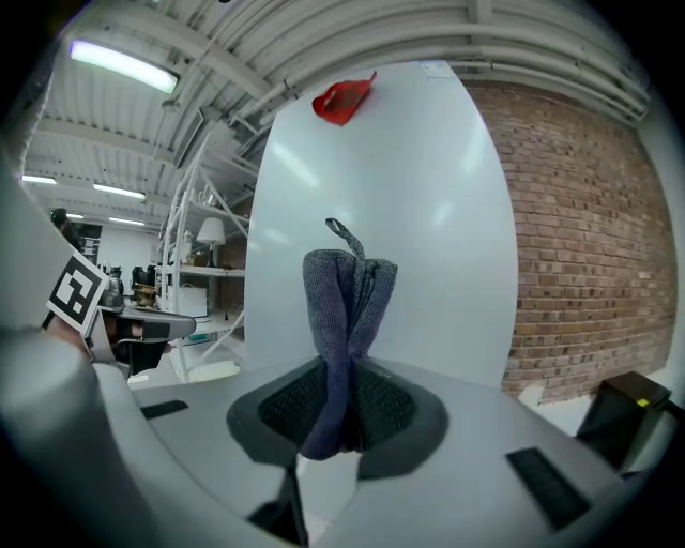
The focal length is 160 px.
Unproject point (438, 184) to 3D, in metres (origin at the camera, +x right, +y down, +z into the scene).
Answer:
(0.139, -0.135, 0.195)

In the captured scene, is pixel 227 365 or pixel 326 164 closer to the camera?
pixel 326 164

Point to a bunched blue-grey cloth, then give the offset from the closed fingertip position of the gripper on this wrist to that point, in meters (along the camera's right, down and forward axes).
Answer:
[346, 320], offset (0.010, -0.026, -0.005)

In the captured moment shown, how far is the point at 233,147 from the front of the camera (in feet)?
4.717

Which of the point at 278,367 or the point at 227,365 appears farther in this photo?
the point at 227,365

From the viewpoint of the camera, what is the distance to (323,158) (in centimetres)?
27.7

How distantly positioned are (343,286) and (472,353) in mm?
209

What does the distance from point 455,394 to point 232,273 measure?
132.3 cm

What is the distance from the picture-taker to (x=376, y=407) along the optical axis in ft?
0.248

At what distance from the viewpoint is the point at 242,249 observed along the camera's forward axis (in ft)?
4.863

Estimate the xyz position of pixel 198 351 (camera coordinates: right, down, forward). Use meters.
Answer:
(-1.464, 0.751, 1.253)

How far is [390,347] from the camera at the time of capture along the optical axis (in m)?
0.216

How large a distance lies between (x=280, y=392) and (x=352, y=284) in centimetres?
7.3

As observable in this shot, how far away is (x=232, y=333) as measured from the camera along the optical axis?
1513 millimetres

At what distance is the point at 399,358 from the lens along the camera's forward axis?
209 millimetres

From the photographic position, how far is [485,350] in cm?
16.4

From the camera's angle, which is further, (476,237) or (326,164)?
(326,164)

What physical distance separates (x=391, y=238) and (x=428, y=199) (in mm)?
79
